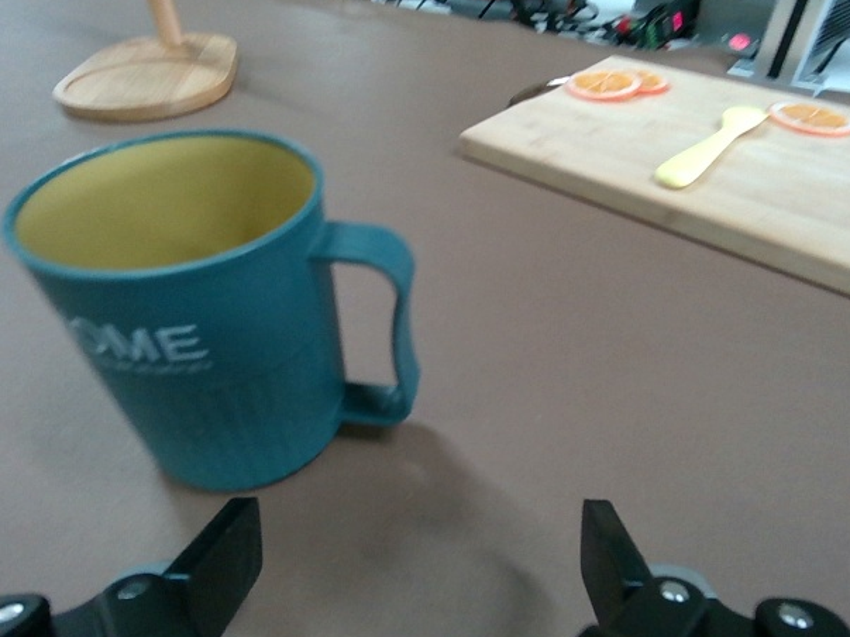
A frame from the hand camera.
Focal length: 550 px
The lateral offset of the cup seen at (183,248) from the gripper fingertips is 9.0 centimetres left.
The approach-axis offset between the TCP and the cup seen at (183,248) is 4.4 centimetres.
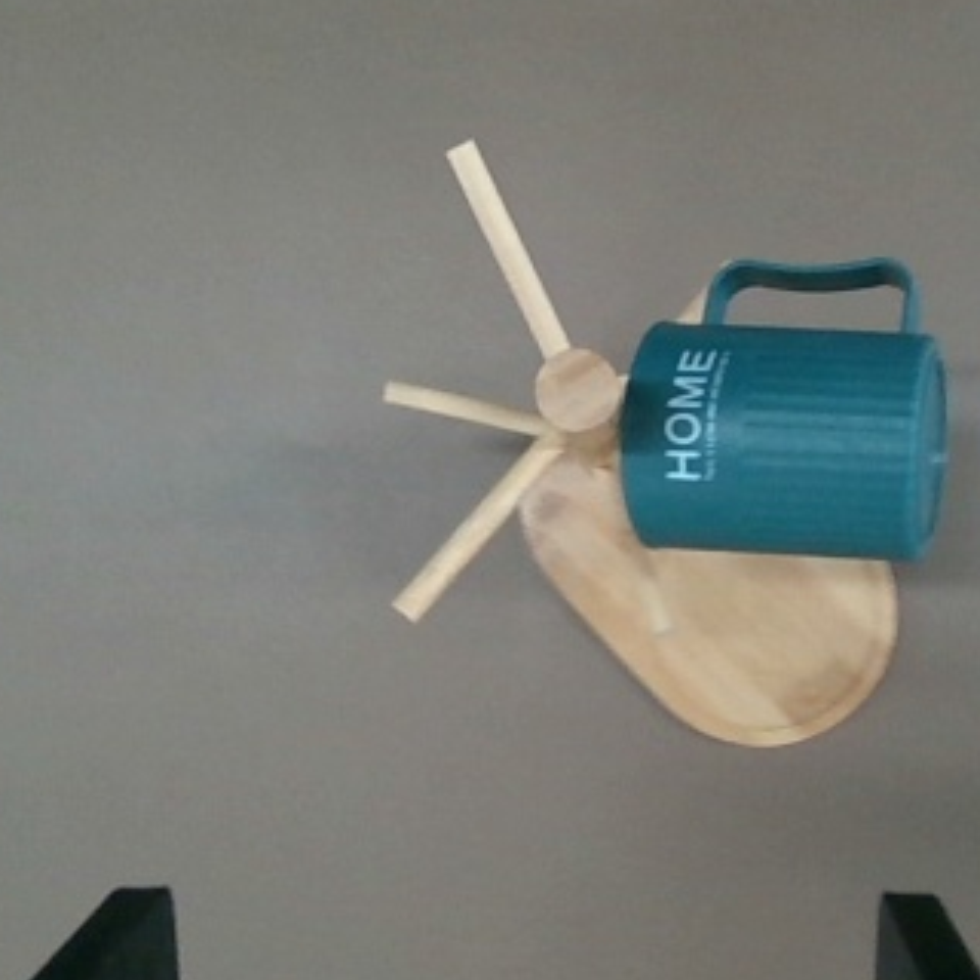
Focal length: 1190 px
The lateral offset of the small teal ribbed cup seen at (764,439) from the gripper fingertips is 6.2 centimetres right.
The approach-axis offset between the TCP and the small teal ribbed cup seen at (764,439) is 22.2 centimetres.
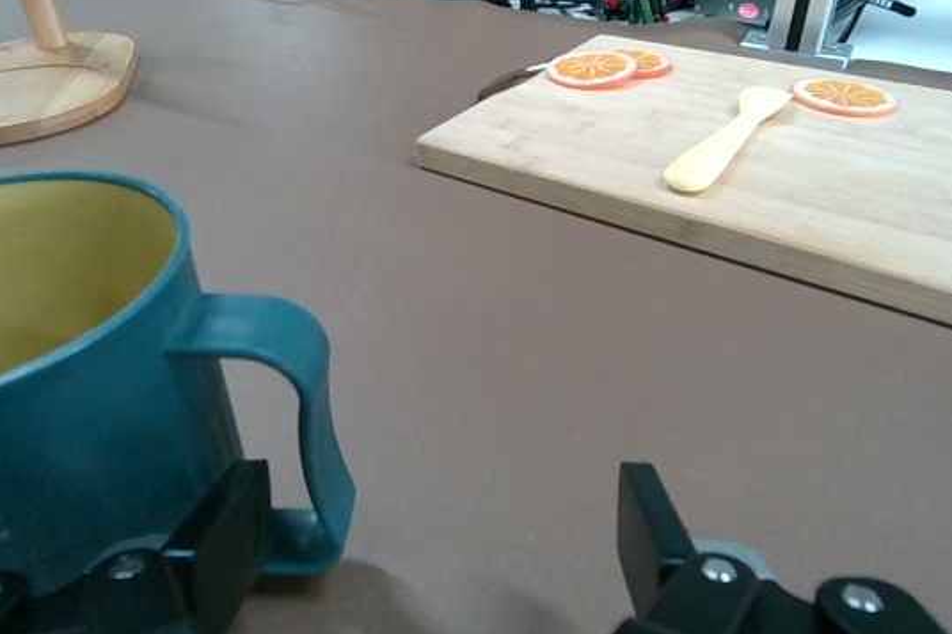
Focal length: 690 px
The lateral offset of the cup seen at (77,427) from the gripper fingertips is 6.0 centimetres left.
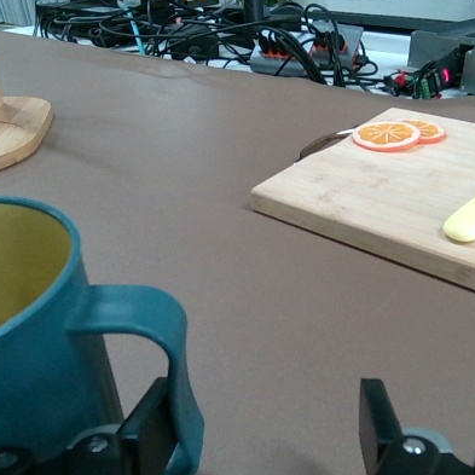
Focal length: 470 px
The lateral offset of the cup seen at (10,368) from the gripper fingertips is 5.0 centimetres left.
